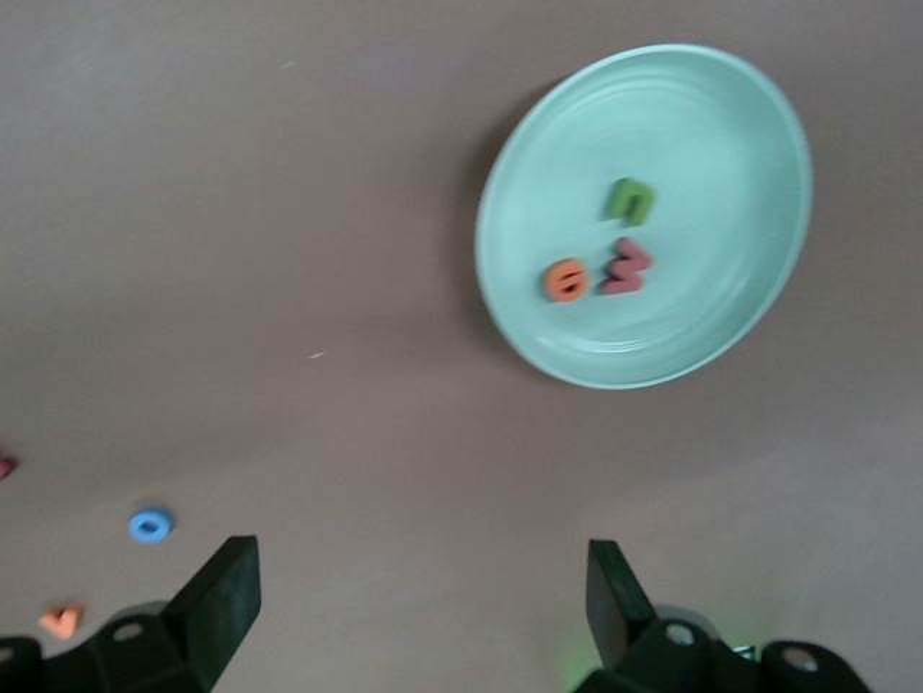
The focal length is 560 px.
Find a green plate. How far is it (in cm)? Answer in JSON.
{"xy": [721, 160], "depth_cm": 32.6}
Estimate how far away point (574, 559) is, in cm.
45.8
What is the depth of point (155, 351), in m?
0.335
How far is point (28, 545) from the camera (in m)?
0.380
